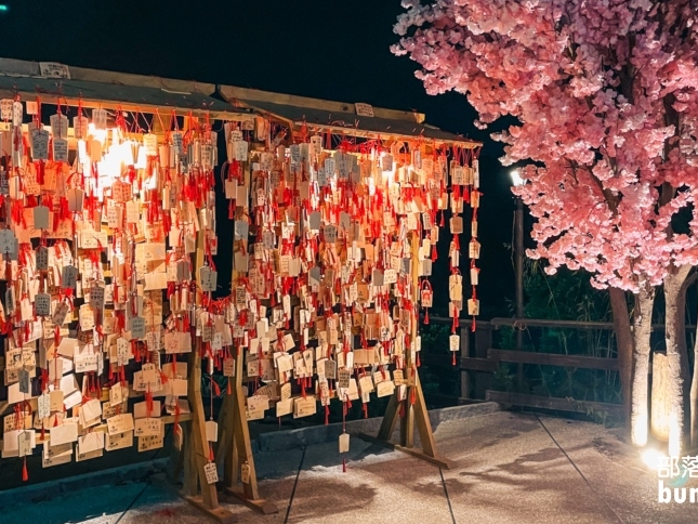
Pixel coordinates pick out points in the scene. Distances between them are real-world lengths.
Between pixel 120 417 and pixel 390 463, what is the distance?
2.40 meters

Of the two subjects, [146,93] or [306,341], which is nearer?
[146,93]

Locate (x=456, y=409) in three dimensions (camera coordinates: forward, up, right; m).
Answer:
(7.89, -1.52, 1.10)

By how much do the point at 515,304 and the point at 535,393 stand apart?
3.60ft

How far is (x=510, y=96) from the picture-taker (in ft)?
20.7

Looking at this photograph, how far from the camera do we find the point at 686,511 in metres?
5.27

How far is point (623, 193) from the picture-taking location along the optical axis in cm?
609

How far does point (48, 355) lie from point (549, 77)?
13.8 feet

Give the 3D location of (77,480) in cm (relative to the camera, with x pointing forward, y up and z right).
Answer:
(559, -162, -202)

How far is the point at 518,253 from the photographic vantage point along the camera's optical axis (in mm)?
8697

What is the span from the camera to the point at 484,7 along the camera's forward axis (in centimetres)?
598

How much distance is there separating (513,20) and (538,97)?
2.29 feet

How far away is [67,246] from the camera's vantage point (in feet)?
15.6

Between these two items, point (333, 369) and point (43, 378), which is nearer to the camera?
point (43, 378)

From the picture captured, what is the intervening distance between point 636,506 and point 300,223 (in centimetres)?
310

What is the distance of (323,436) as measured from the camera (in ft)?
23.1

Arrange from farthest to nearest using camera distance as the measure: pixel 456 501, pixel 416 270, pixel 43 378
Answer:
pixel 416 270 → pixel 456 501 → pixel 43 378

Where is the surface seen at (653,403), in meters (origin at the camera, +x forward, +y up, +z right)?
(6.51, -1.19, 2.57)

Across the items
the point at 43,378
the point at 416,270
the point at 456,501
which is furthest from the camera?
the point at 416,270

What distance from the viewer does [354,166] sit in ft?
18.8

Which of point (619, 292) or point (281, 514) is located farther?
point (619, 292)

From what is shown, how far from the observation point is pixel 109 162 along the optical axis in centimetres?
495

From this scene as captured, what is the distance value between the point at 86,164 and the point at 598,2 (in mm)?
4033
